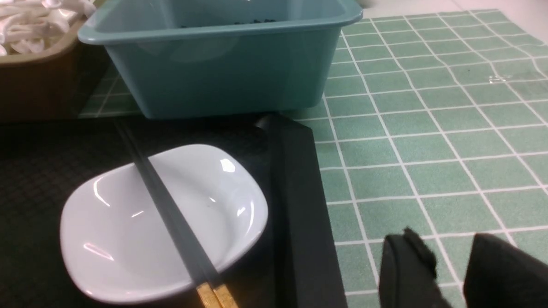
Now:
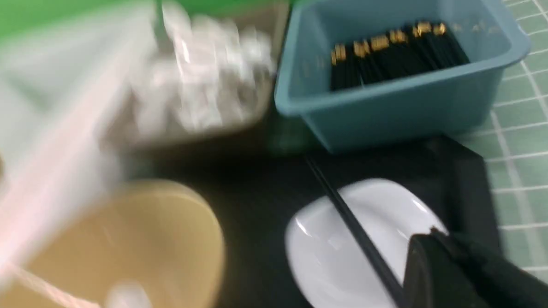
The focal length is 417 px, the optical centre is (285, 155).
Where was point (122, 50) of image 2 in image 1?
out of view
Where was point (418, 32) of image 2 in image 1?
hidden
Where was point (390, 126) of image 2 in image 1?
[220, 95]
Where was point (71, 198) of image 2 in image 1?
out of view
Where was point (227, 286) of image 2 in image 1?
out of view
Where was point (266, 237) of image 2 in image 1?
[39, 210]
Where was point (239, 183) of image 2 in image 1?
[19, 151]
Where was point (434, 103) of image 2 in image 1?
[266, 70]
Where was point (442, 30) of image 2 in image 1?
hidden
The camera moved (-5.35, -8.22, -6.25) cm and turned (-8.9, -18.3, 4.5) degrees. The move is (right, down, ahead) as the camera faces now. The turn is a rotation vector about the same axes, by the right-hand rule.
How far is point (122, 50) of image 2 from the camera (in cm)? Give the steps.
In image 1: out of view, so can't triangulate
Depth by eye: about 57.4 cm
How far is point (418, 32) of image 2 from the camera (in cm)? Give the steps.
In image 1: hidden, so can't triangulate
Depth by eye: about 55.9 cm
